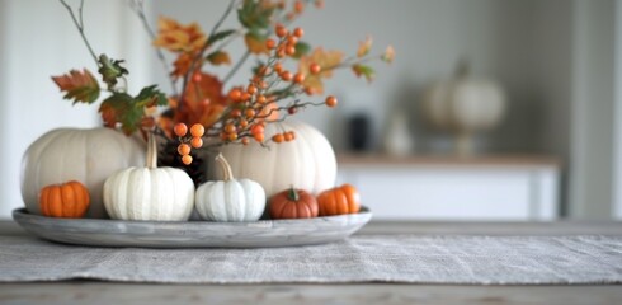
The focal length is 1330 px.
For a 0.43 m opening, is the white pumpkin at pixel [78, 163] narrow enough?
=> Yes.
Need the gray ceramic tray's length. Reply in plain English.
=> 0.47 m.
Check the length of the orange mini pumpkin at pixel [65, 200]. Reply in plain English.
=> I'd guess 0.07 m.
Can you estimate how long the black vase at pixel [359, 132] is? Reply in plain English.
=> That's around 0.10 m.
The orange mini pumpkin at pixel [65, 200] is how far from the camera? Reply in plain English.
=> Approximately 1.80 m.
